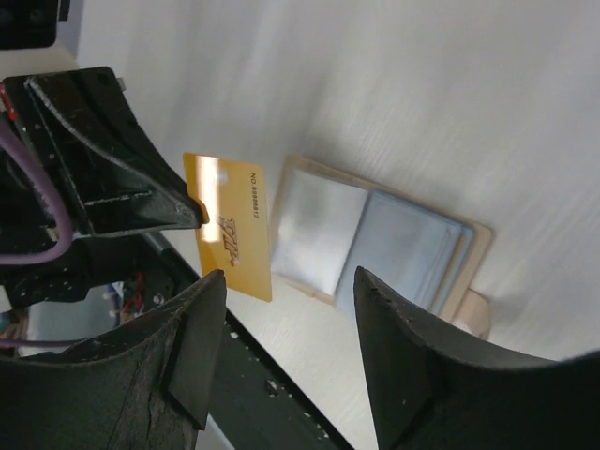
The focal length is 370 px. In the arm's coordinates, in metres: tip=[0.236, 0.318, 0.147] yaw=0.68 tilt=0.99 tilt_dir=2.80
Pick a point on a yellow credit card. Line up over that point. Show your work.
Yellow credit card: pixel (228, 187)
Where the gripper would land: (406, 247)
Gap right in the image ≈ -0.056 m
Gap up in the image ≈ 0.037 m
Image right, in the arm's axes = (cos(yaw), sin(yaw)) = (cos(0.68), sin(0.68)) = (0.778, 0.629)
Image up, in the arm's axes = (-sin(yaw), cos(yaw)) = (-0.629, 0.778)
Move = gap right × image right + gap up × image up = -0.056 × (0.778, 0.629) + 0.037 × (-0.629, 0.778) = (-0.067, -0.006) m
Goal = tip + move = (0.236, 0.318) + (-0.067, -0.006) = (0.169, 0.312) m
Length of the move = √((-0.067)² + (-0.006)²) = 0.067 m
Lined up to begin with (within 0.02 m)? 0.067 ≥ 0.02, so no
